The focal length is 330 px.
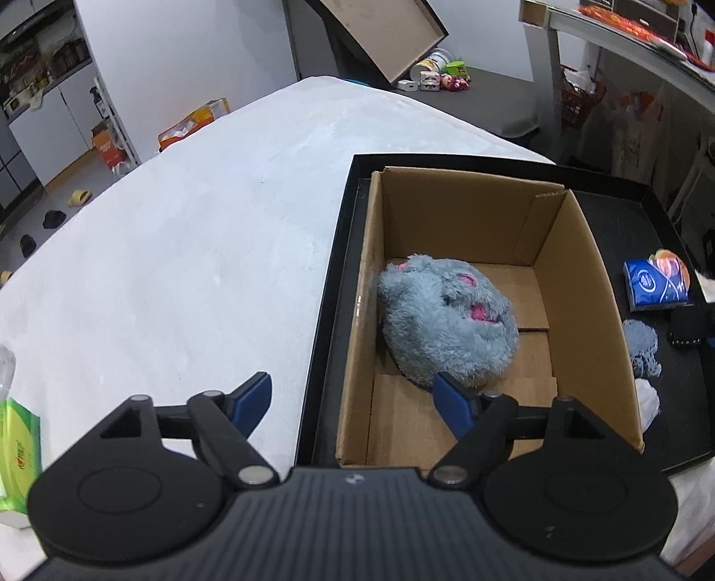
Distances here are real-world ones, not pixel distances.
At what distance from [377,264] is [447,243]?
0.287 ft

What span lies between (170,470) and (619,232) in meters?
0.458

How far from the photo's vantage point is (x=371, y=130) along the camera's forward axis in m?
0.467

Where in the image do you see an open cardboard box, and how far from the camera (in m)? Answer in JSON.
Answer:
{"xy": [577, 286], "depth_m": 0.200}

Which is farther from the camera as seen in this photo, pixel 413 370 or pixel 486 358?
pixel 413 370

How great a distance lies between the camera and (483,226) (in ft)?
0.843

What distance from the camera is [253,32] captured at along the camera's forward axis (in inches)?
45.50

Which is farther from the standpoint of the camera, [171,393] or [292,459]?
[171,393]

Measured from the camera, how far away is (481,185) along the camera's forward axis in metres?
0.226

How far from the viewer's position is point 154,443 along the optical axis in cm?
6.5

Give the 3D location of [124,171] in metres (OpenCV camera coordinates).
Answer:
(-1.014, -0.565, 1.136)

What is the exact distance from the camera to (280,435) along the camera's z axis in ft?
0.752

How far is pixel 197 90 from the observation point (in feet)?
3.880

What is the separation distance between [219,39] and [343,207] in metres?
1.459

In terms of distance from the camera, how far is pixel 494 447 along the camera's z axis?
70 mm

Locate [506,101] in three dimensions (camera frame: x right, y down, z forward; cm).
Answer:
(34.7, -44.9, 59.7)

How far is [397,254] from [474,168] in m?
0.167

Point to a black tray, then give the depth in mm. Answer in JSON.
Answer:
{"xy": [331, 286], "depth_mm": 281}

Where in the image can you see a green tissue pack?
(18,447)

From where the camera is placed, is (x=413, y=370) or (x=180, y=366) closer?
(x=413, y=370)
